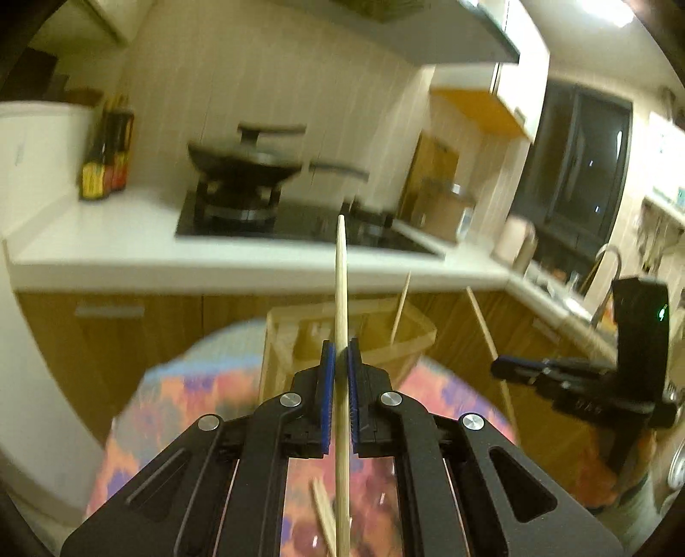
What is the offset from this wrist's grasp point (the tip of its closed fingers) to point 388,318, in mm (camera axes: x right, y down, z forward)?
(60, 10, 204)

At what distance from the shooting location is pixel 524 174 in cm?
138.4

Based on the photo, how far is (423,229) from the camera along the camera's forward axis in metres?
1.052

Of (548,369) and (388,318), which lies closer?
(548,369)

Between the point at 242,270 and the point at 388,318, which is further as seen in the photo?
the point at 242,270

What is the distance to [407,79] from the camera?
89.1 centimetres

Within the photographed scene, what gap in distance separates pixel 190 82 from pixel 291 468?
3.372 feet

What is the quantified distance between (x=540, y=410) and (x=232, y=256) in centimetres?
120.3

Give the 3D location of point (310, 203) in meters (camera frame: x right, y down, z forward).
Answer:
(-0.119, -0.297, 0.930)

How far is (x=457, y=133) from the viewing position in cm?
117.3

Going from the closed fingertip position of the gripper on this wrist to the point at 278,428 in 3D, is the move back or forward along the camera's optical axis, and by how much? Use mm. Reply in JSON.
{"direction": "back", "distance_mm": 68}

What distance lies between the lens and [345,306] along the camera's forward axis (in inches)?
5.51

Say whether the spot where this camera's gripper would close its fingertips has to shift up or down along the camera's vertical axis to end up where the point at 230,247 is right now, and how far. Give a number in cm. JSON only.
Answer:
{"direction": "up", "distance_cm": 9.8}

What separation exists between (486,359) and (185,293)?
1.146m

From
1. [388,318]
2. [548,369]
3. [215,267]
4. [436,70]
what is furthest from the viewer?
[436,70]

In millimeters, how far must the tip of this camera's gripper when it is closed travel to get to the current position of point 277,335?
121

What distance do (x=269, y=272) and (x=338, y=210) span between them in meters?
0.613

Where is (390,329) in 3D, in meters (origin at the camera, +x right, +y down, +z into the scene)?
(0.062, 0.059, 0.337)

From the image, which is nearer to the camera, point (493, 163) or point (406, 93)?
point (406, 93)

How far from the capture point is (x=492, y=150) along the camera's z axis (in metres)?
1.231

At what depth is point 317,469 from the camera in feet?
0.806

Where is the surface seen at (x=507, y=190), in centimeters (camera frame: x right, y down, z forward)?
(100.8, -57.2, 130.9)

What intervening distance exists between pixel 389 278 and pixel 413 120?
0.913 meters

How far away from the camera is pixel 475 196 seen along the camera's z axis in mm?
1374

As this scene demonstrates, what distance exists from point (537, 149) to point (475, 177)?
2.056 feet

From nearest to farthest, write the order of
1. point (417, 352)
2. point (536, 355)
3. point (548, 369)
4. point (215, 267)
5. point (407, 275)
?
point (548, 369), point (417, 352), point (215, 267), point (407, 275), point (536, 355)

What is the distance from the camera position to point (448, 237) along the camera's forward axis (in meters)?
1.031
